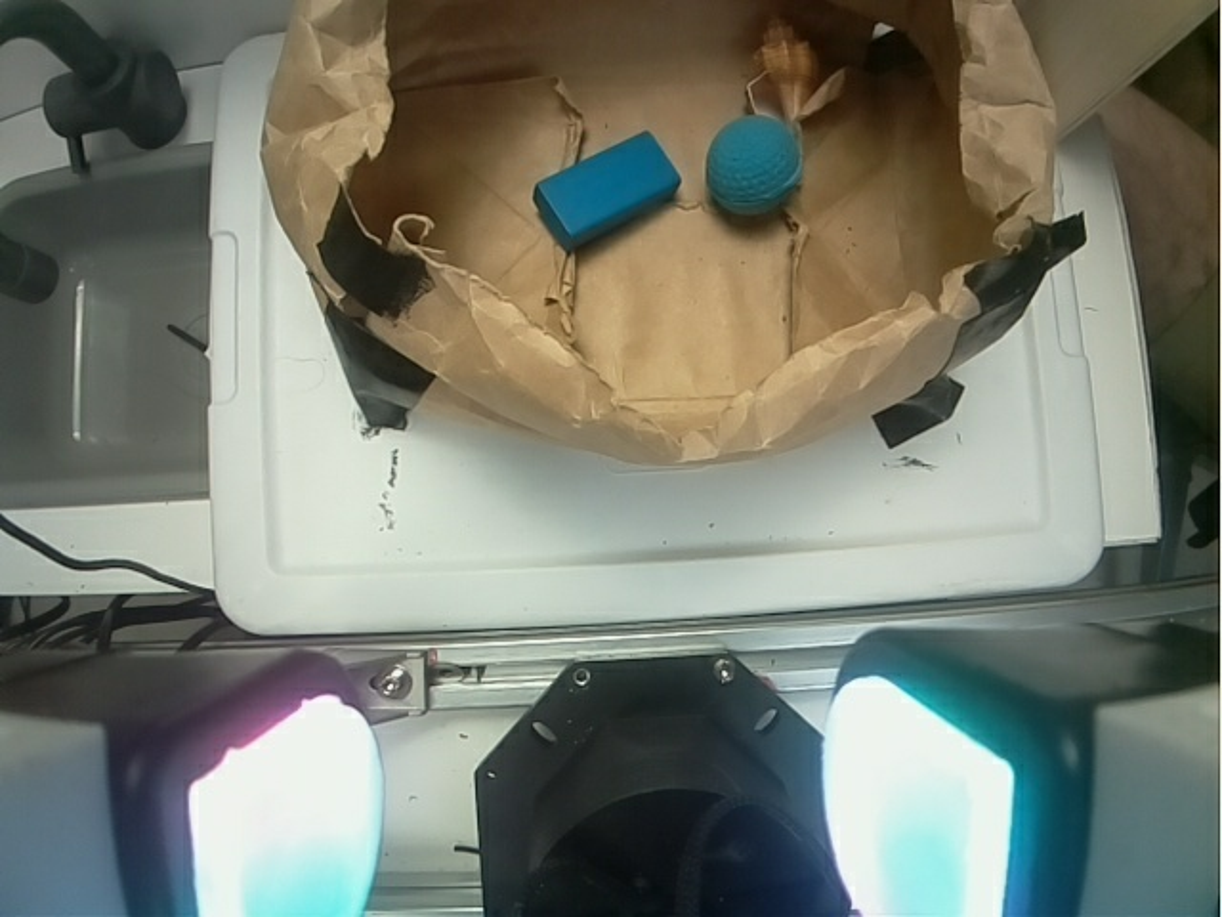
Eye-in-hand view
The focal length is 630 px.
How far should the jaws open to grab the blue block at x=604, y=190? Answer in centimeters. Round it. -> I'd estimate 3 centimeters.
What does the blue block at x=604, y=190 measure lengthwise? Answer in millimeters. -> About 63 millimeters, I think.
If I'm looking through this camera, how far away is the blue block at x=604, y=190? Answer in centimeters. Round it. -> That's 27 centimeters.
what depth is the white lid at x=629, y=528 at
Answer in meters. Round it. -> The depth is 0.28 meters.
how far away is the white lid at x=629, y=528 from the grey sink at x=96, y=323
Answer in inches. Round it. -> My estimate is 11 inches.
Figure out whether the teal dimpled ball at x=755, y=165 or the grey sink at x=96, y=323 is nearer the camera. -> Pretty sure it's the teal dimpled ball.
